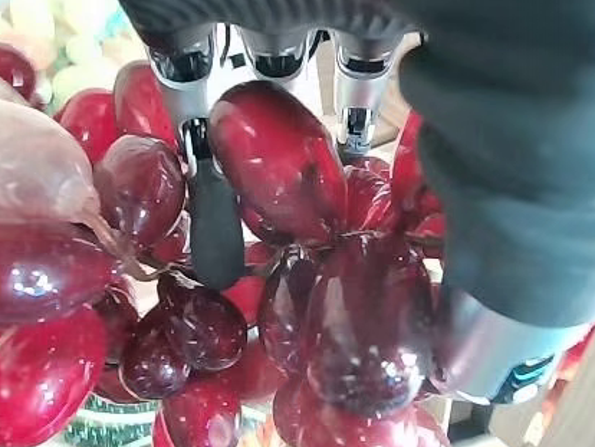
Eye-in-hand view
depth reading for point <345, 381> (mm): 78
foreground pick, point <75, 23> vs point <210, 329>: point <210, 329>
more remote of point <186, 378> and point <257, 20>: point <186, 378>
point <332, 394> camera distance (mm): 81
